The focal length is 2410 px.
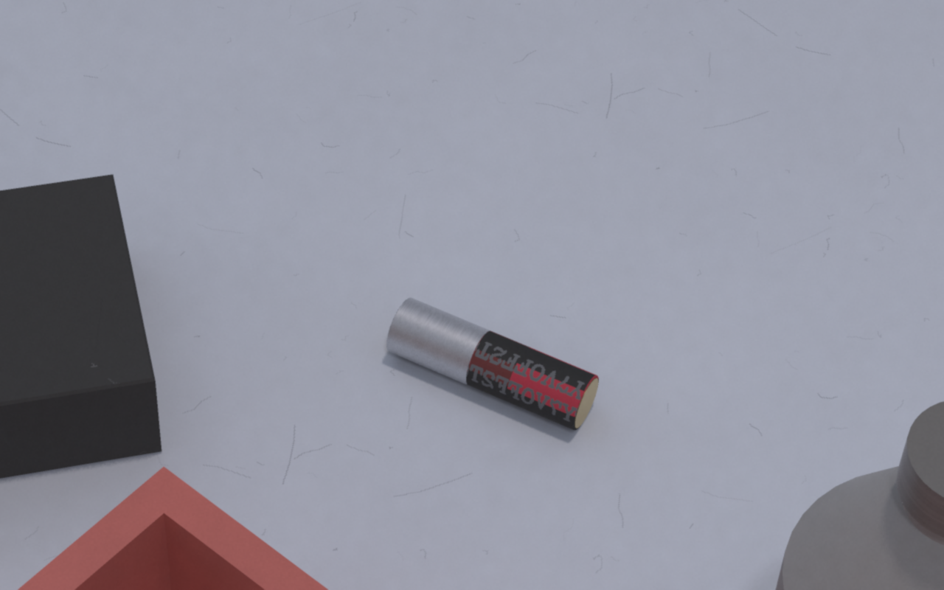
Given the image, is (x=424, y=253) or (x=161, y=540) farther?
(x=424, y=253)

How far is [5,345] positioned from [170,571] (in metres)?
0.105

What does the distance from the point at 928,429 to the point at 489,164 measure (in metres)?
0.311

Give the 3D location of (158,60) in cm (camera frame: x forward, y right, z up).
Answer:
(84.0, -10.9, 8.2)

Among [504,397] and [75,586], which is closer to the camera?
[75,586]

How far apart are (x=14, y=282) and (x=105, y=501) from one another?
0.072 metres

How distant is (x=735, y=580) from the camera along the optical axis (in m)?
0.707

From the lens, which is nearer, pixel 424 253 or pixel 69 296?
pixel 69 296

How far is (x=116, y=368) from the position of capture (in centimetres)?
70.4

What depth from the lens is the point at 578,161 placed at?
32.15 inches

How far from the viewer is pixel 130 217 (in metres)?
0.791

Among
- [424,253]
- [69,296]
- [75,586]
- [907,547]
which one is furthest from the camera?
[424,253]

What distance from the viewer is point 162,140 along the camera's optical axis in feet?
2.673

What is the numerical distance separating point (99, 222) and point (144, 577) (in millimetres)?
148

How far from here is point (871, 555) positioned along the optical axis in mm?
540

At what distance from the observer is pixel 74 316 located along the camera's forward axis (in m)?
0.716

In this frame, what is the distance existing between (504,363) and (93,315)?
12.5cm

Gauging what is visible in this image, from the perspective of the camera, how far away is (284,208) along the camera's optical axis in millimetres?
797

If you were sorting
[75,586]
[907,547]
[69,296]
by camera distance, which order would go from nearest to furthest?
1. [907,547]
2. [75,586]
3. [69,296]

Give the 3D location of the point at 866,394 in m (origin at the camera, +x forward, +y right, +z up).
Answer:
(0.755, 0.124, -0.031)

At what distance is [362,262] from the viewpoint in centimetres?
78.2

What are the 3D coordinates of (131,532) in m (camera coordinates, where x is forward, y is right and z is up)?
(0.618, -0.087, -0.061)
